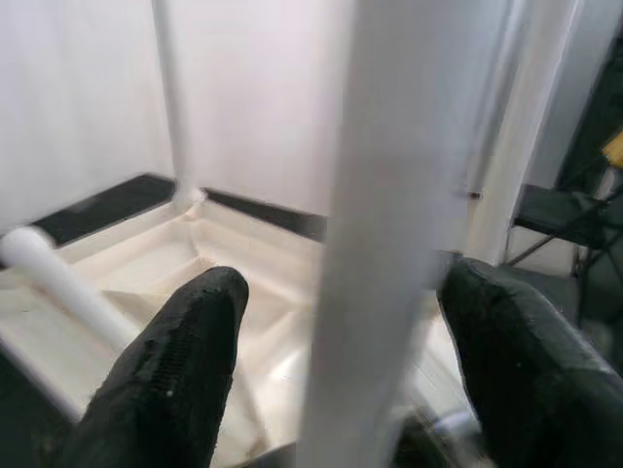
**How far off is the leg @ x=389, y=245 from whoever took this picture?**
0.084 meters.

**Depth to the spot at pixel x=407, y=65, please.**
0.071 meters.

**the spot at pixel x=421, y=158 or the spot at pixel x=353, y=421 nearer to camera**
The spot at pixel x=421, y=158.

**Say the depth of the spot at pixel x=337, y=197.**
0.084 meters.

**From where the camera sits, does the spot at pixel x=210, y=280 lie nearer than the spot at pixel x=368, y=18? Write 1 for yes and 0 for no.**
0

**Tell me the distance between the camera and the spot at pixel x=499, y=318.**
0.073 meters.

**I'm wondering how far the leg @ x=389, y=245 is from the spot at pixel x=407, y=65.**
0.035 meters.

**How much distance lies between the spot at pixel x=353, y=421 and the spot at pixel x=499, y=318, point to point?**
0.052 meters.

